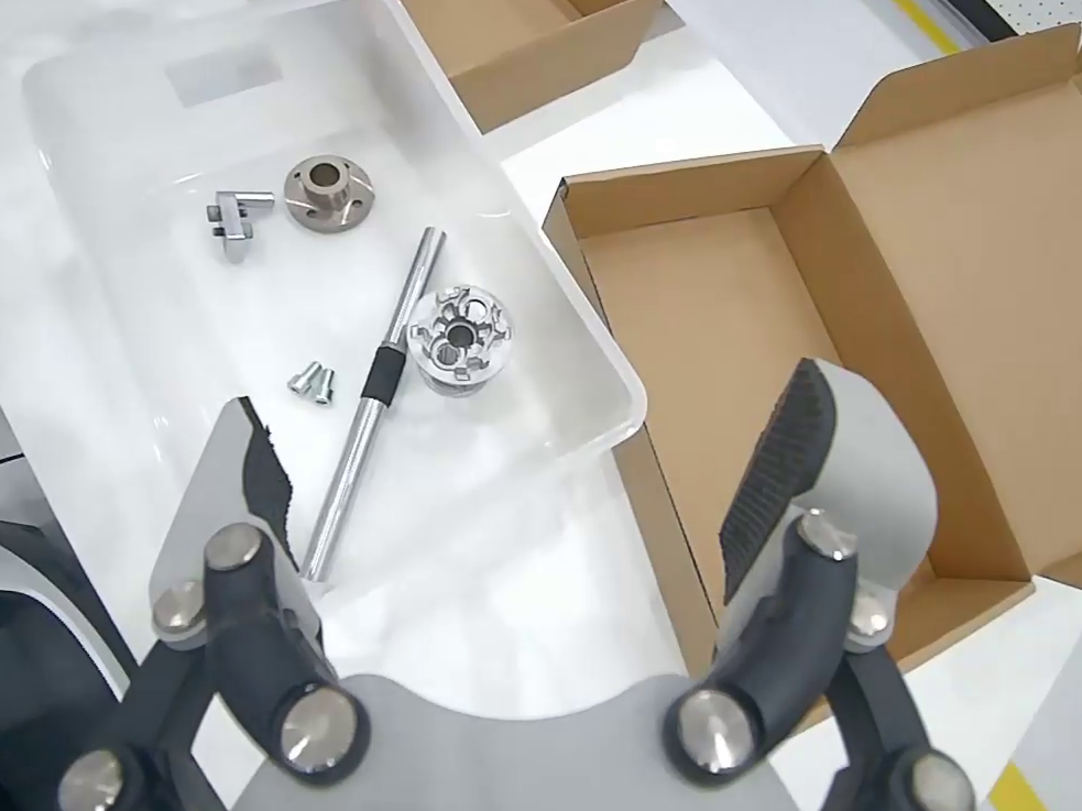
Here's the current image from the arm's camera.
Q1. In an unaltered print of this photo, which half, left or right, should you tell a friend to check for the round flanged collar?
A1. Left.

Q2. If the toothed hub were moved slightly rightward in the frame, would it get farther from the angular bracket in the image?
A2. Yes.

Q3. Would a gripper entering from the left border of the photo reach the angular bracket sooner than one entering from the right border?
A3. Yes.

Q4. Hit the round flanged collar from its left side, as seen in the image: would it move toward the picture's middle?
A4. Yes.

